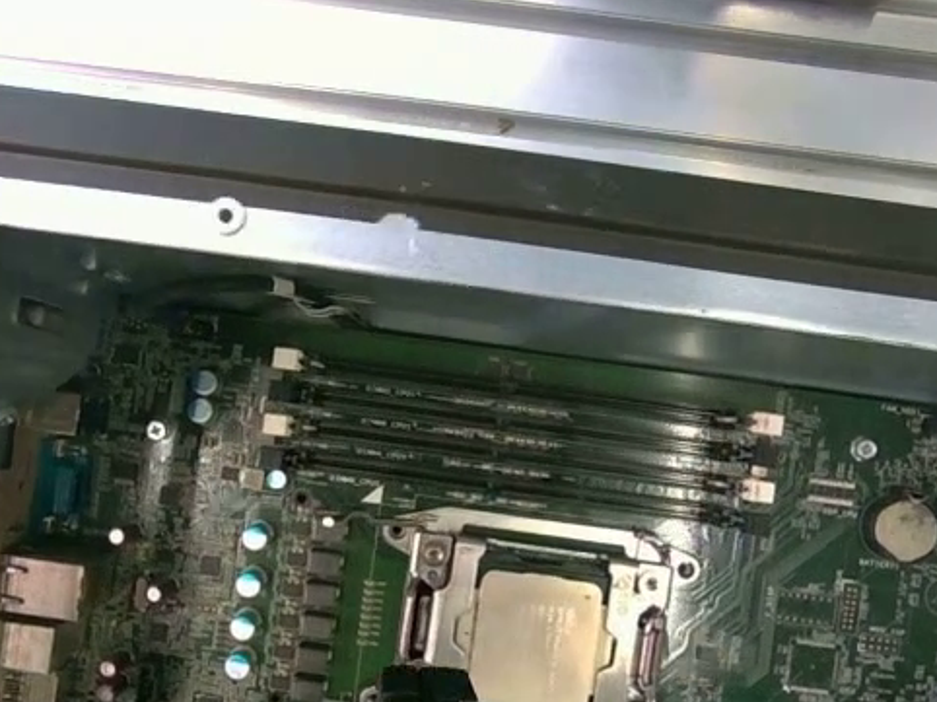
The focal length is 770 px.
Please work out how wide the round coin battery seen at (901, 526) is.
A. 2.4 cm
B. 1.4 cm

A.

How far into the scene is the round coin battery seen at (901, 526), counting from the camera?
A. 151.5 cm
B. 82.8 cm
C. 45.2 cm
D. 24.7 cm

D.

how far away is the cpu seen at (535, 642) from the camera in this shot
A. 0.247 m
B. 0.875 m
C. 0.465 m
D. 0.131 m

A.

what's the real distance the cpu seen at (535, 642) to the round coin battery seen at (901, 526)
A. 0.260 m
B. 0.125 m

B.

